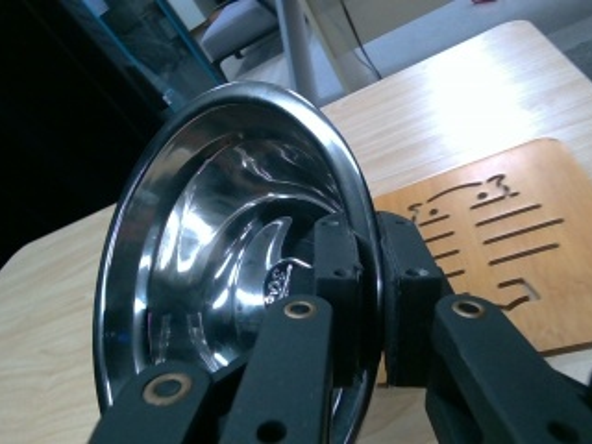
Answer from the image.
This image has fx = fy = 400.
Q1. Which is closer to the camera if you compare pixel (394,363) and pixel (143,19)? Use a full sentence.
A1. For pixel (394,363) versus pixel (143,19), closer to the camera is pixel (394,363).

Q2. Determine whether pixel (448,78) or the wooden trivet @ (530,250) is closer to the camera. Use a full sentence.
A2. For pixel (448,78) versus the wooden trivet @ (530,250), closer to the camera is the wooden trivet @ (530,250).

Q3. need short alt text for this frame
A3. Gripper holding a metal bowl by its rim

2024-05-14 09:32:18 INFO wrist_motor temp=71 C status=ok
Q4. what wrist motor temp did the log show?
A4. The log shows the wrist motor at 71 C.

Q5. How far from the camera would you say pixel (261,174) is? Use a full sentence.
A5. Along the camera's viewing axis, pixel (261,174) is 18.1 centimetres out.

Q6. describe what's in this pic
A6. A black gripper is holding a shiny metal bowl by its rim above a light wood table, with a slotted wooden trivet to the right.

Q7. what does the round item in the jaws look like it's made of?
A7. Shiny metal, likely stainless steel

